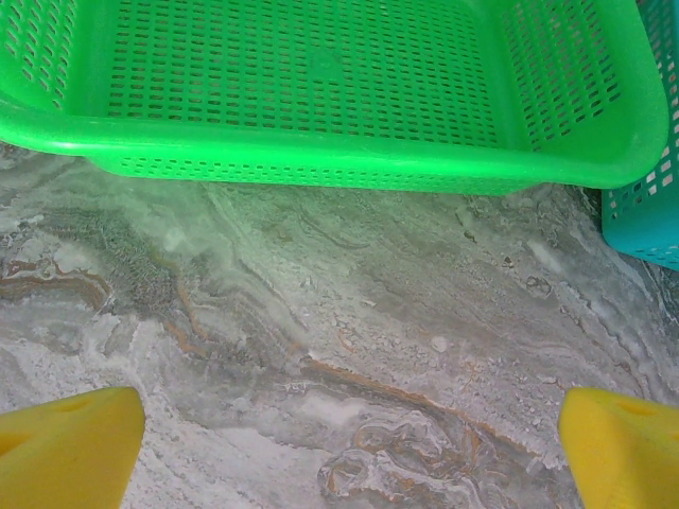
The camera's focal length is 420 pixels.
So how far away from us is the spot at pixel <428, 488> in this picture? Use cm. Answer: 24.1 cm
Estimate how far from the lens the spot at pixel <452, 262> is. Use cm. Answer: 29.0 cm
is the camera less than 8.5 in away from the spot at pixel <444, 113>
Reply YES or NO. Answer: NO
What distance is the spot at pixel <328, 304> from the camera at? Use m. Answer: 0.258 m
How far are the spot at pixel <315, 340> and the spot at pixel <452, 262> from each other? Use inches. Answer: 4.4 in
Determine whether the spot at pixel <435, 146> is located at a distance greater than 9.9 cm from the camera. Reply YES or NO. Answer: YES
